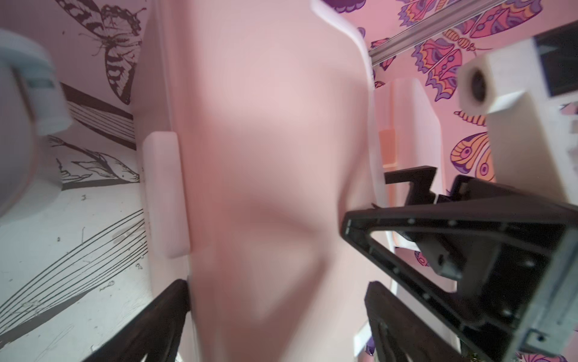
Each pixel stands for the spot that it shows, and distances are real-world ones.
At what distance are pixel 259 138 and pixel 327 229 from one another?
0.190ft

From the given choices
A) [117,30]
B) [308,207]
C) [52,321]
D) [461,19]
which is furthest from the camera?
[461,19]

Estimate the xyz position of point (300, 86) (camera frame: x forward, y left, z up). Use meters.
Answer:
(0.091, -0.010, 0.039)

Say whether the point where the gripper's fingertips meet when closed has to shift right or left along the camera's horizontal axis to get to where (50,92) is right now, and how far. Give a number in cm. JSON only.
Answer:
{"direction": "left", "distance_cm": 6.5}

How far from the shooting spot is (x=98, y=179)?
16.5cm

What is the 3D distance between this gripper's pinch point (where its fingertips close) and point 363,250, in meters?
0.051

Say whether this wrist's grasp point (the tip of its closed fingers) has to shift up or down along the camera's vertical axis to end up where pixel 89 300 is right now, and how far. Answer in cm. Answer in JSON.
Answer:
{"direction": "down", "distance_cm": 3.8}

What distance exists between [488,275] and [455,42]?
0.631m

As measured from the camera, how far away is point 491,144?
12.6 centimetres

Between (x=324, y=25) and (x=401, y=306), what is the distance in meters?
0.128

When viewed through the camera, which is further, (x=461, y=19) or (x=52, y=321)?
(x=461, y=19)

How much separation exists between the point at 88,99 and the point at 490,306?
0.929 ft

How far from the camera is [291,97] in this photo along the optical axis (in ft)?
0.286

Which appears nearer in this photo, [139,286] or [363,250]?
[363,250]

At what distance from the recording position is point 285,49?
87 millimetres

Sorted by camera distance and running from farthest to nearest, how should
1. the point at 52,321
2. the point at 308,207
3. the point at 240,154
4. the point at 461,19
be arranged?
the point at 461,19 > the point at 52,321 > the point at 308,207 > the point at 240,154

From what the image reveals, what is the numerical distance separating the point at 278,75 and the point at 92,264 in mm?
194

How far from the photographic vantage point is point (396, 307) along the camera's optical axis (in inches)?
3.09

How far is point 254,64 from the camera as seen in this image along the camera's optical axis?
0.077m

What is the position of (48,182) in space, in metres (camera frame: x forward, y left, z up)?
(0.147, 0.168, -0.004)

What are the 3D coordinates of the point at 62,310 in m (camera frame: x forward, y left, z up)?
(0.145, 0.157, -0.090)

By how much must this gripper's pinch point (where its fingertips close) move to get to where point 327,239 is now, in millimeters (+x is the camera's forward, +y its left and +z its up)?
(9, -25, 21)

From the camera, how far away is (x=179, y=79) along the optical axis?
0.219 feet

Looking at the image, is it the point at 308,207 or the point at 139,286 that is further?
the point at 139,286

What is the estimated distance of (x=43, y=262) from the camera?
0.142m

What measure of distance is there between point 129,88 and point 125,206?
10.0cm

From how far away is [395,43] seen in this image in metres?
0.555
